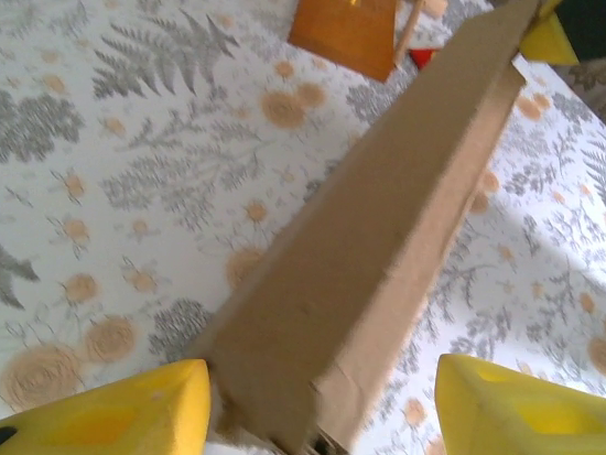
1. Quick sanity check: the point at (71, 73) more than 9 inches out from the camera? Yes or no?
yes
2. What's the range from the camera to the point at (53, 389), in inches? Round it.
The point at (53, 389) appears at a camera distance of 10 inches.
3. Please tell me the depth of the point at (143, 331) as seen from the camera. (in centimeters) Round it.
The distance from the camera to the point at (143, 331) is 29 centimeters.
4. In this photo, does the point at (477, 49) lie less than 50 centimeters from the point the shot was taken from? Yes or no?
yes
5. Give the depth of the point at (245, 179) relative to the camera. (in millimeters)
From the viewpoint of this photo, the point at (245, 179) is 366 millimeters away.
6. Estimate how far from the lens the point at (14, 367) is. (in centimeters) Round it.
The point at (14, 367) lies at roughly 25 centimeters from the camera.
